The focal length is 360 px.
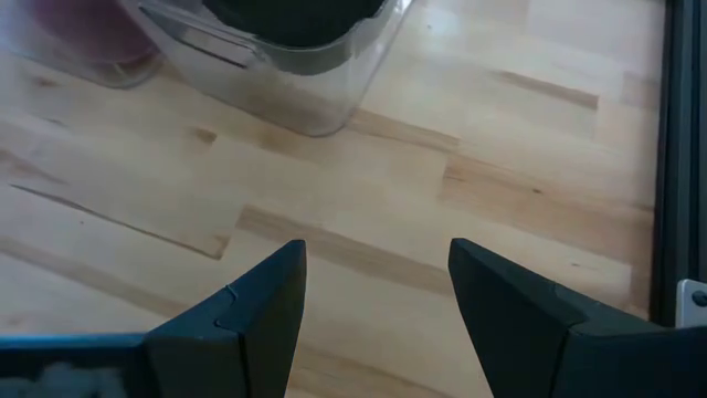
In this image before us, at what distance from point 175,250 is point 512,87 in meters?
0.284

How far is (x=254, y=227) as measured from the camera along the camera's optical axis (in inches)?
9.91

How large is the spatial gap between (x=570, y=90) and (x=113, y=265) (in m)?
0.368

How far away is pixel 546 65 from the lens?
0.298 meters

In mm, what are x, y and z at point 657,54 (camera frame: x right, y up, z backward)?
(260, 121, -302)

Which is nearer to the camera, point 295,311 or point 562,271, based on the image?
point 295,311

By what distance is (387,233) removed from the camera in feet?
0.822

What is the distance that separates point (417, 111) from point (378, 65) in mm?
53

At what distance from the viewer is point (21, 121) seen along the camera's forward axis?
0.915ft

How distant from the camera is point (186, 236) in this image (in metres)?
0.249

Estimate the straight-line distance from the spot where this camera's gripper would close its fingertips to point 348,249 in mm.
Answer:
139

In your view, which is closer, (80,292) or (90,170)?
(80,292)

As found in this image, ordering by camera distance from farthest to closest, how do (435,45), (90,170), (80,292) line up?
(435,45) → (90,170) → (80,292)

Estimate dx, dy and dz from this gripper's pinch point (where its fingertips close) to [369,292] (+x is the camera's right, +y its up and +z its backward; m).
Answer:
(0.002, -0.044, -0.128)

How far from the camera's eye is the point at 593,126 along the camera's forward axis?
279mm

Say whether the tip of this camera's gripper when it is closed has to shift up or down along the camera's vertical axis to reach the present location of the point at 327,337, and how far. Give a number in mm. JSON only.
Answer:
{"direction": "down", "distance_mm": 70}

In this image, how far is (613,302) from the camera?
0.234m

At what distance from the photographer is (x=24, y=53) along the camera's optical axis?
300 mm

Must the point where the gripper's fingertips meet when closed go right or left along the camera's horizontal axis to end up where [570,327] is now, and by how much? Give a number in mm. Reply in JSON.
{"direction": "right", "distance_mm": 26}

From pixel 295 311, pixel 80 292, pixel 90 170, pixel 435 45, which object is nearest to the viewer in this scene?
pixel 295 311

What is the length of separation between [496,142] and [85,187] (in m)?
0.308

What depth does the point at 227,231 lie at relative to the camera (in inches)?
9.86

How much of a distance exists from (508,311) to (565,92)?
277mm

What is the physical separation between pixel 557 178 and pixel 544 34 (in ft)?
0.446

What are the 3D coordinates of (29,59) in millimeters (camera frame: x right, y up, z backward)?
(-269, 116, -298)

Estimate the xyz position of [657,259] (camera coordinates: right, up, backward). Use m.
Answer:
(0.206, -0.041, -0.239)

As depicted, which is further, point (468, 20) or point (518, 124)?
point (468, 20)
